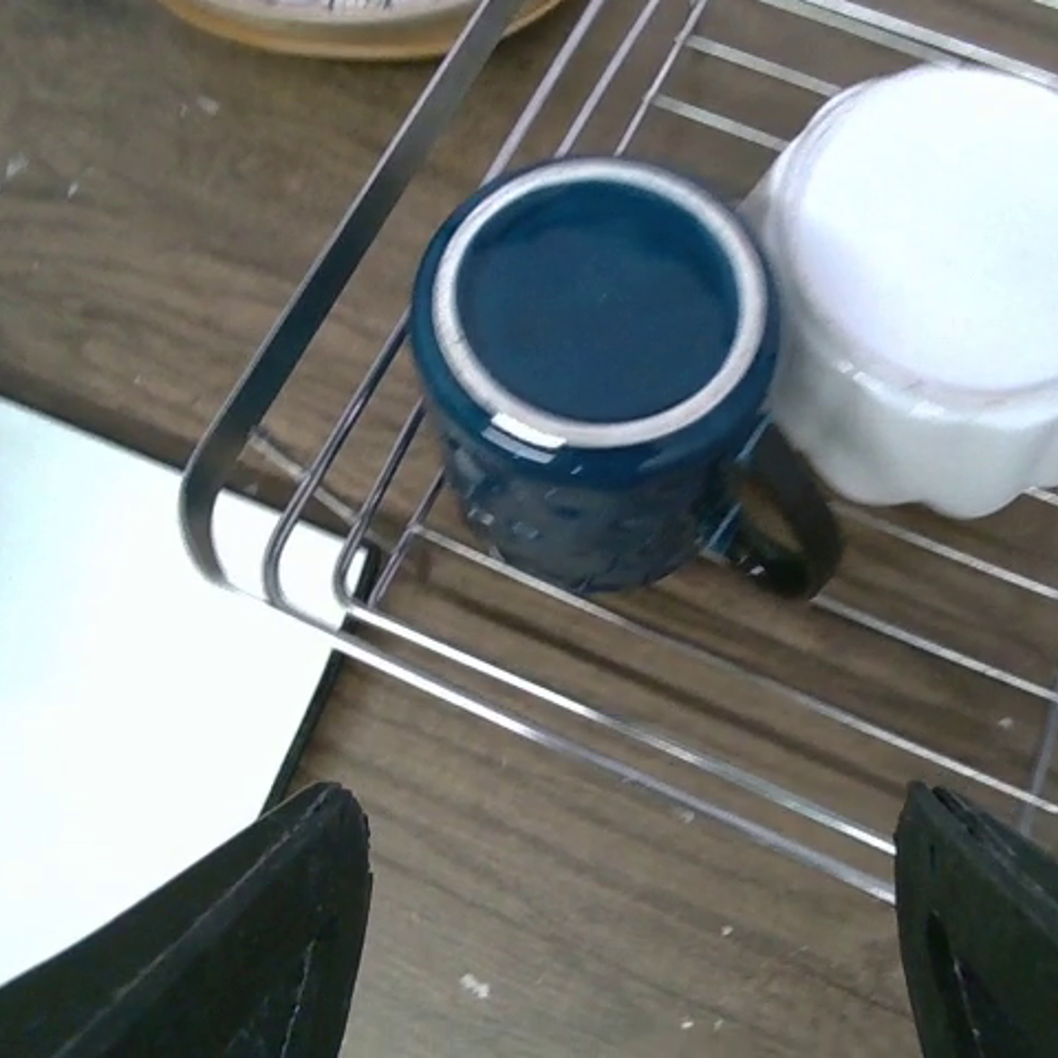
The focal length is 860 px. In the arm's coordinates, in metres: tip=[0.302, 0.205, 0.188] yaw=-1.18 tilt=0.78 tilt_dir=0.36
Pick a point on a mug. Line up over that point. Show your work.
Mug: at (596, 320)
Going straight down, the gripper lands at: (612, 837)
Error right in the image: about -0.007 m
Error up in the image: about 0.104 m
Image right, in the arm's axes = (cos(yaw), sin(yaw)) = (cos(-1.18), sin(-1.18)) = (0.381, -0.925)
Image up, in the arm's axes = (-sin(yaw), cos(yaw)) = (0.925, 0.381)
Move = error right * image right + error up * image up = -0.007 * (0.381, -0.925) + 0.104 * (0.925, 0.381) = (0.094, 0.046) m
Target = tip + move = (0.302, 0.205) + (0.094, 0.046) = (0.396, 0.251) m
Distance to move = sqrt(0.094^2 + 0.046^2) = 0.105 m
Already lined up (within 0.02 m)? 0.105 >= 0.02, so no
